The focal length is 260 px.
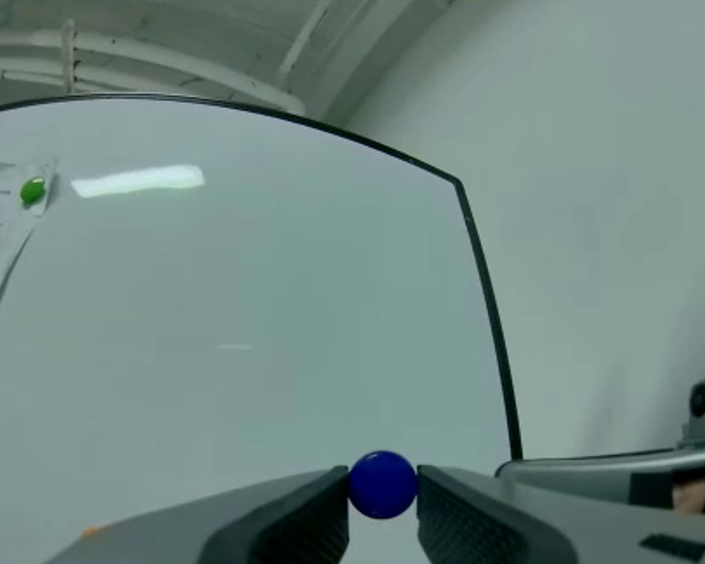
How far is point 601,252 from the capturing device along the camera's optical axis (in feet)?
1.114

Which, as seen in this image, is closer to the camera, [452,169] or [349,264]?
[349,264]

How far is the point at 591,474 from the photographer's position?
0.173ft

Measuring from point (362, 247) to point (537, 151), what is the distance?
546mm

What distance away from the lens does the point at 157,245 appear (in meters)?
0.197

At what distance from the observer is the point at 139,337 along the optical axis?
157 mm

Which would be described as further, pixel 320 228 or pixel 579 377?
pixel 579 377

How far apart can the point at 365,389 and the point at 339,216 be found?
180mm

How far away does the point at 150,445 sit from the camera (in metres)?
0.125

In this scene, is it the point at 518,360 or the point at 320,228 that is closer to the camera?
the point at 320,228

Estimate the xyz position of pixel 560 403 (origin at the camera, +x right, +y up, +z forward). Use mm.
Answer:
(335, -184, 315)

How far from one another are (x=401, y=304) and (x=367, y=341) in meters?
0.057

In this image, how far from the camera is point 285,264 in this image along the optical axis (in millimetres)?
230

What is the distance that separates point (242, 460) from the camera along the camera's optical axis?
139 mm

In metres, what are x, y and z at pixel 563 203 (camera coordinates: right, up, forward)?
(0.404, 0.173, 0.426)

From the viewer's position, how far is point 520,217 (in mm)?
503

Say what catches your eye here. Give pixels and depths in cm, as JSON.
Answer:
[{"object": "blue magnet", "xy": [382, 486], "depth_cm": 8.8}]

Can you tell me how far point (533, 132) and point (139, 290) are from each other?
30.82 inches
